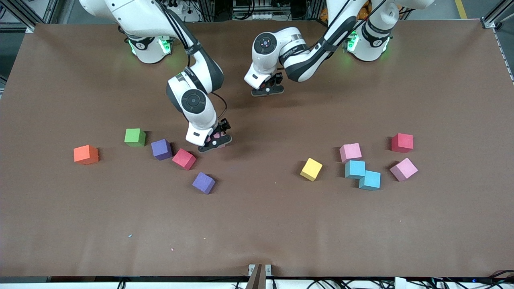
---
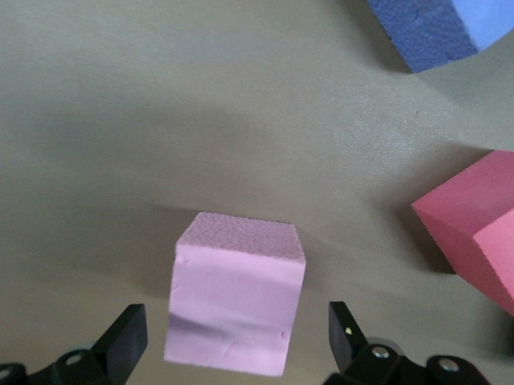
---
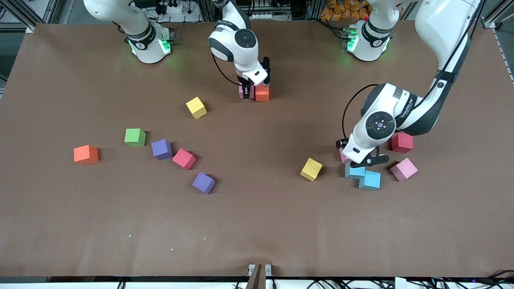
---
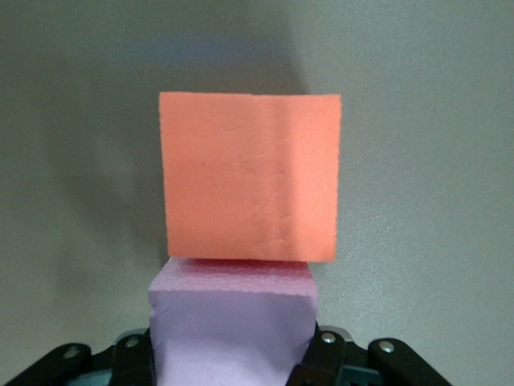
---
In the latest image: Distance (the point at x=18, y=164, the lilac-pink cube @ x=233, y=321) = 155 mm
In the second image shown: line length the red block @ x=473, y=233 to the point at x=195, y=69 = 165 mm
